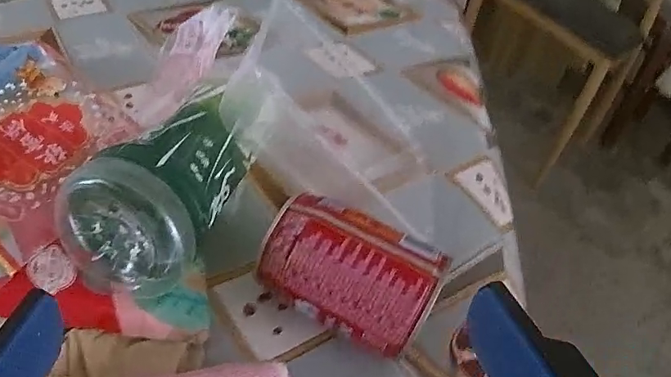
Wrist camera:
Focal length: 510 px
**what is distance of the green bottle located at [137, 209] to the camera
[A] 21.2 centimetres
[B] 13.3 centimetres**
[A]

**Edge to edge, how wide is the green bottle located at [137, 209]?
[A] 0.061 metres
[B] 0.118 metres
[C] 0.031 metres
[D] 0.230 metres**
[A]

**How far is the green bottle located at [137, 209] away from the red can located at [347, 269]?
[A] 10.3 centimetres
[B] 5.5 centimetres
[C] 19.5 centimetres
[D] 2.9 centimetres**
[A]

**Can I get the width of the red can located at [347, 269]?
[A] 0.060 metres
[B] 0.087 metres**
[A]

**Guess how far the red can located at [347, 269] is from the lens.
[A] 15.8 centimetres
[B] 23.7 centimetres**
[B]

